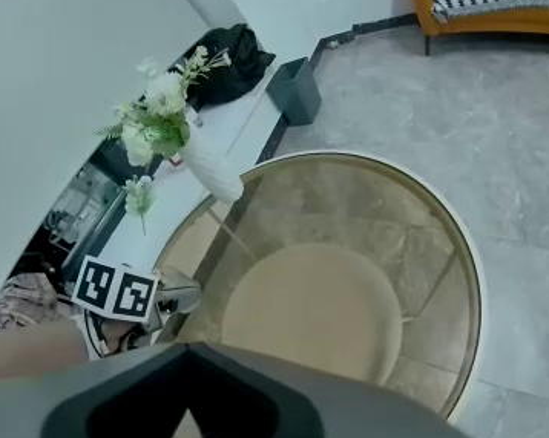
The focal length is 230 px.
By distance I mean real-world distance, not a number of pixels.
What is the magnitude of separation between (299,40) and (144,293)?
6.272 feet

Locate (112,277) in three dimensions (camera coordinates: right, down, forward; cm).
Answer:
(-18.0, 6.9, 21.3)

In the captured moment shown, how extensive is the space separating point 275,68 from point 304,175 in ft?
3.506

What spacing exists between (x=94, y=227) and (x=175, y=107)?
3.036 feet

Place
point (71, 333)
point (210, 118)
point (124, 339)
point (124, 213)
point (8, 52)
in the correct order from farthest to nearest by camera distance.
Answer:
1. point (210, 118)
2. point (124, 213)
3. point (8, 52)
4. point (124, 339)
5. point (71, 333)

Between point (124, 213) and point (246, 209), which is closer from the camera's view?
point (246, 209)

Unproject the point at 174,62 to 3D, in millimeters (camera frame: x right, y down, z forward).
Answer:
(-415, -758, 908)

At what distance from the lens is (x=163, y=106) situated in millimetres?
278

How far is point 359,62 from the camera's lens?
1558 millimetres

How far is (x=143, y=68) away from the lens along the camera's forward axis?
0.862 feet

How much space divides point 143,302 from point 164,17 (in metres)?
1.264

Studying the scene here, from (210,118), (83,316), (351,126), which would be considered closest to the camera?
(83,316)

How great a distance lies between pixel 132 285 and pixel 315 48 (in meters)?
2.180

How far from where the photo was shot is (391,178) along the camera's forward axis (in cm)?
41.2

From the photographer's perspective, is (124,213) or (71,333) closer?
(71,333)

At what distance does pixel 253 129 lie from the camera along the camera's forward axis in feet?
3.770

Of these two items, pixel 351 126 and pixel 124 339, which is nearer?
pixel 124 339

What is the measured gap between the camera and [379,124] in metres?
1.139

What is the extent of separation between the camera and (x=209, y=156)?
412mm

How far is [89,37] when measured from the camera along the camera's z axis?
0.566 meters

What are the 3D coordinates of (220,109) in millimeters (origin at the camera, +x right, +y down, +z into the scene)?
(-238, -541, 1064)

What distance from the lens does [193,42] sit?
38.76 inches

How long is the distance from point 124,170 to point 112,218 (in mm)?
240
